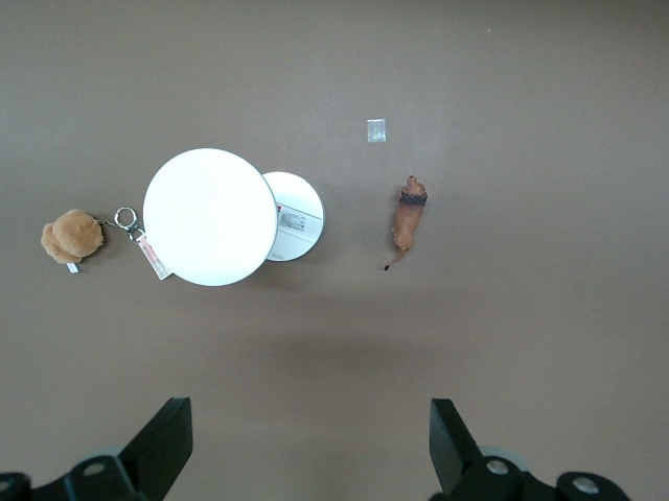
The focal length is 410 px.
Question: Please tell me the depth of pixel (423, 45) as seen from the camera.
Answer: 52.8 centimeters.

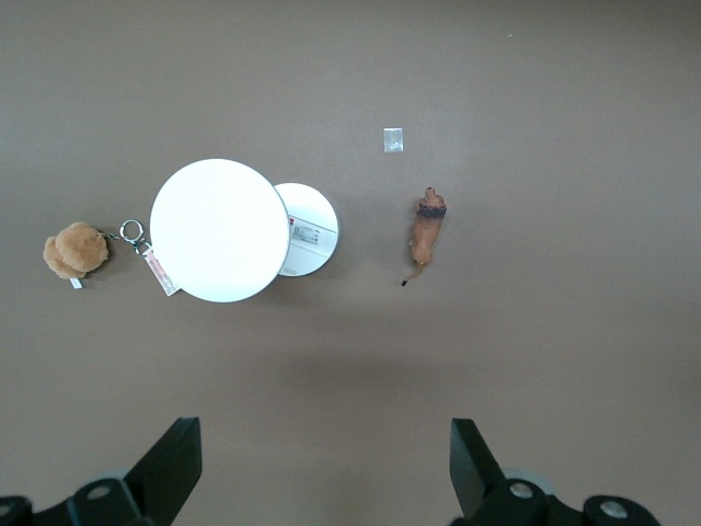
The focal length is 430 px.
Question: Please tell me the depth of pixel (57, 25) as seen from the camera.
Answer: 54.2 centimeters.

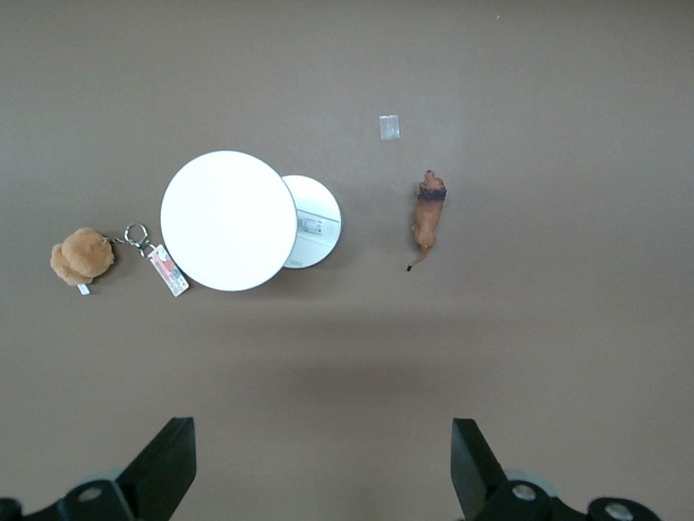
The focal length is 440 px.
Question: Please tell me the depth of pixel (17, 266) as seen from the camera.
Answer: 60.8 centimeters.

